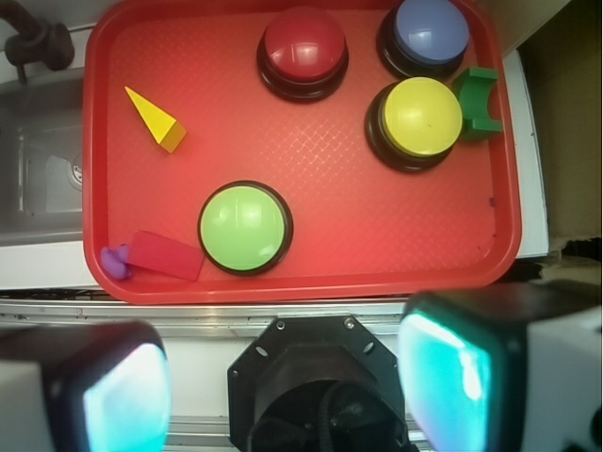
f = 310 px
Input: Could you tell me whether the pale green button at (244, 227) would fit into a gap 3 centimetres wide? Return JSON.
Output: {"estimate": false}
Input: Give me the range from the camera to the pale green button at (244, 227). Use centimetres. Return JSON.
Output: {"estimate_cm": 25.7}
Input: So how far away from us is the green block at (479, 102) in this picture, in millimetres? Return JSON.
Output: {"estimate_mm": 278}
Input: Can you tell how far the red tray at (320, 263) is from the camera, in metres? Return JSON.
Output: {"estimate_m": 0.288}
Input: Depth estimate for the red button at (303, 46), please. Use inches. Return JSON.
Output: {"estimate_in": 10.2}
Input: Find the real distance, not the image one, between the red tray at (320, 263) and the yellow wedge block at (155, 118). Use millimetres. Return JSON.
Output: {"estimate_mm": 194}
